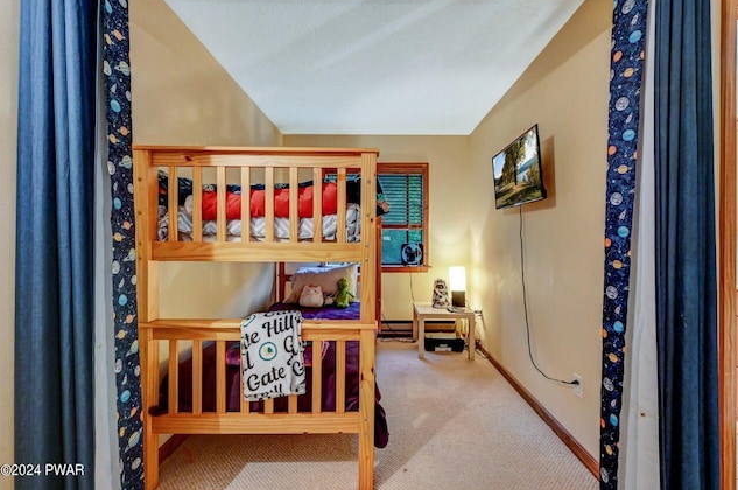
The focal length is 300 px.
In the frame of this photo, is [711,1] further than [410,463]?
No

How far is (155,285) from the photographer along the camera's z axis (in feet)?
4.52

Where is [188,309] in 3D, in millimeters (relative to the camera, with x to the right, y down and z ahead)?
(-1108, 397, 1820)

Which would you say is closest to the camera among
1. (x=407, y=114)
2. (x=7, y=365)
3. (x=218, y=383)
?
(x=7, y=365)

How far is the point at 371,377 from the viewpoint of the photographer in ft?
4.51

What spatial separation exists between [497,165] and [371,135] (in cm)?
166

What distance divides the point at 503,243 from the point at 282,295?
2388mm

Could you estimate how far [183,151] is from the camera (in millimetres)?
1310

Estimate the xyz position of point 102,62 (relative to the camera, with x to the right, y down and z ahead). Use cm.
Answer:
(-95, -65, 106)

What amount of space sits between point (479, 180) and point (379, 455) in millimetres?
2682

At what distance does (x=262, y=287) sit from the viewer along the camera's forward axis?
3.13 m

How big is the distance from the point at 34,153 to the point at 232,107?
1.68 meters

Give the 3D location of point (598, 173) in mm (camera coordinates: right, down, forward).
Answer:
(1140, -356, 1457)

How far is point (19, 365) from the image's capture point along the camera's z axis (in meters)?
0.91

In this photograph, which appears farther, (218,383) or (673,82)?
(218,383)

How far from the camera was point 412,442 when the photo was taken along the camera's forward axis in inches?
67.1

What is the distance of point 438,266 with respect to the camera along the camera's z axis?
358cm

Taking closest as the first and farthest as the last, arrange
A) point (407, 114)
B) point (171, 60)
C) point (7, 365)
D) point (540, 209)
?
1. point (7, 365)
2. point (171, 60)
3. point (540, 209)
4. point (407, 114)

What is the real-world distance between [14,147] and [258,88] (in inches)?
72.7

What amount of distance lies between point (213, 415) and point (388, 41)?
7.52 ft

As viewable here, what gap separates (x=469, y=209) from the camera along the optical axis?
3538 millimetres

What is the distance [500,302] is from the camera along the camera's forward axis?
264 centimetres

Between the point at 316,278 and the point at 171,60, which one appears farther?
the point at 316,278
